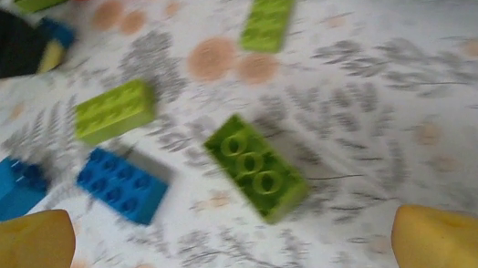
in the frame, does the loose blue oblong brick at (121, 184) sit left or right of the loose lime green oblong brick at (254, 167)?
left
Picture the gripper moving 10 inches forward the way it points: would its fingertips end up past the loose lime green oblong brick at (254, 167)?
yes
Moving the gripper 7 inches ahead, are its fingertips left short of the loose blue oblong brick at (121, 184)?
no
